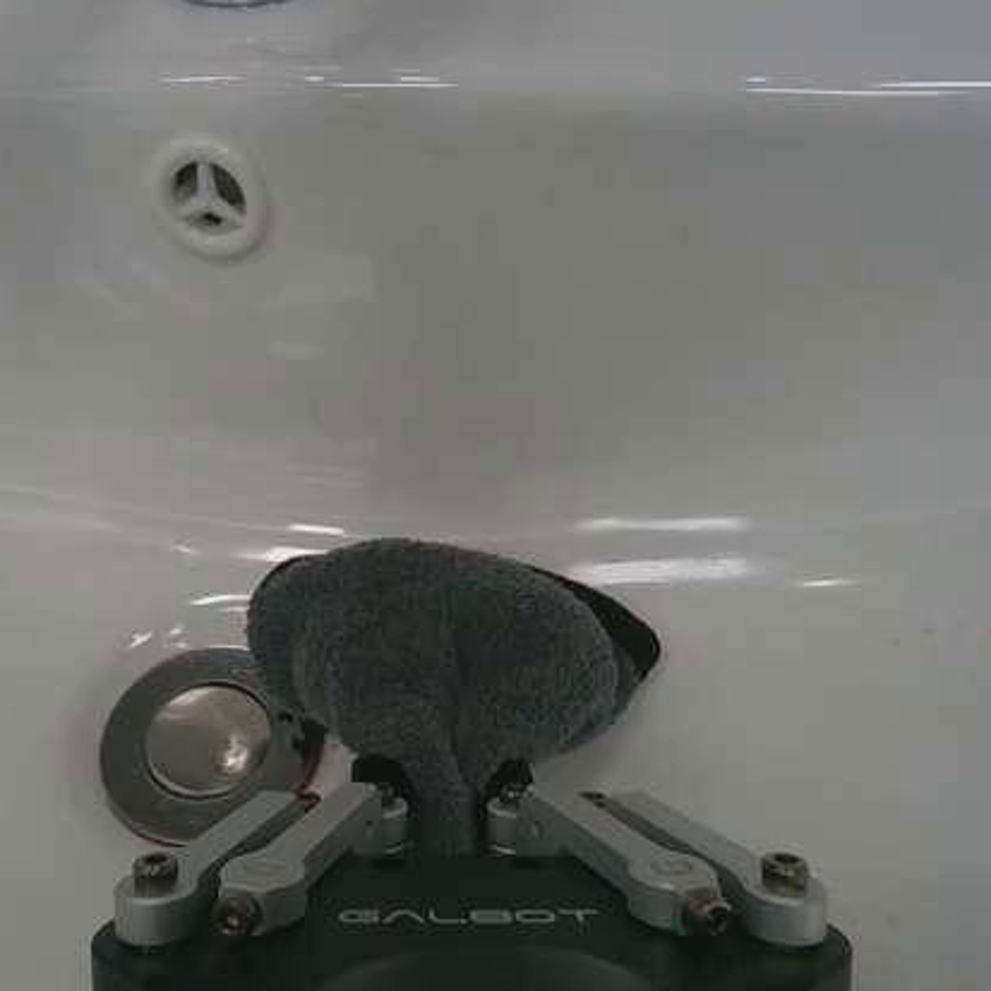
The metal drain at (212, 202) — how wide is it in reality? 0.029 m.
